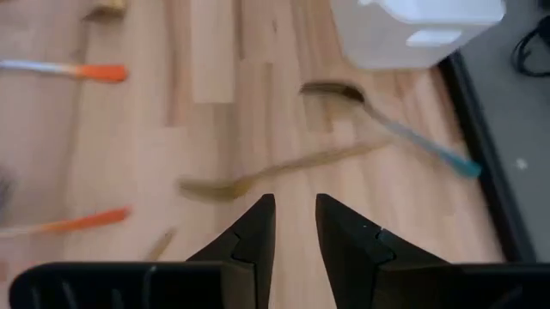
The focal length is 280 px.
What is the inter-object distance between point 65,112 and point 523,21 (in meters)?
2.45

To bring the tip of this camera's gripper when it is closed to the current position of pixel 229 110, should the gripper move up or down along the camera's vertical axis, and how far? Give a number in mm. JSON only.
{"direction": "up", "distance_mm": 62}

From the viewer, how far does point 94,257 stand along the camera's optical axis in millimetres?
204

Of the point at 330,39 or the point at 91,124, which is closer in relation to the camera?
the point at 91,124

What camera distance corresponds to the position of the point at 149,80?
0.26m

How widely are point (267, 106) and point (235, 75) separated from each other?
4.6cm

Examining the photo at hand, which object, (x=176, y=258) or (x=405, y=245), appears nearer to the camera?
(x=405, y=245)

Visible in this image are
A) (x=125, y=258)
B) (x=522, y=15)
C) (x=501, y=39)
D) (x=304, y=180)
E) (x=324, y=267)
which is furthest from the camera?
(x=522, y=15)

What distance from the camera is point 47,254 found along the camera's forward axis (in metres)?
0.20

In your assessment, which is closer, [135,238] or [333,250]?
[333,250]

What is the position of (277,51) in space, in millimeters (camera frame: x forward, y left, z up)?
(299, -4, 113)

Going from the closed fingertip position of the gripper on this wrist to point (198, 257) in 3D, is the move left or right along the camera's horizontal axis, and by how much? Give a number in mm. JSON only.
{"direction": "left", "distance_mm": 27}

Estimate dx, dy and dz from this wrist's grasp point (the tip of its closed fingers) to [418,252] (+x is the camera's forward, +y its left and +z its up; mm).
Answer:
(-46, -23, -3)

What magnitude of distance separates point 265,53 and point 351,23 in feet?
0.31

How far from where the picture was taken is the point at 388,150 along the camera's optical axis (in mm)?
285

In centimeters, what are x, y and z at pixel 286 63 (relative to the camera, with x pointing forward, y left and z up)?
(29.6, -1.4, 9.8)

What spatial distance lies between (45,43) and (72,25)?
0.097 ft

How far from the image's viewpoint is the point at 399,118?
30.2 centimetres

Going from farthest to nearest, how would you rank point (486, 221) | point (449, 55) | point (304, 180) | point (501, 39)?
1. point (501, 39)
2. point (449, 55)
3. point (486, 221)
4. point (304, 180)

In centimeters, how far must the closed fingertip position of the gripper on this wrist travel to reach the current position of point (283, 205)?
13.8

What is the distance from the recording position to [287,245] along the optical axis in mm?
234

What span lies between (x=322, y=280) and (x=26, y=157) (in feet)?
0.84

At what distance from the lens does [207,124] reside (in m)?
0.26

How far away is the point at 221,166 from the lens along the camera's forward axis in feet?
0.81

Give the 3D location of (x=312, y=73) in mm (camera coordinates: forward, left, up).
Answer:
(299, -42, 89)

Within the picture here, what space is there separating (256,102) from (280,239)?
13.0cm

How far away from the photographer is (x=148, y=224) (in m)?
0.22
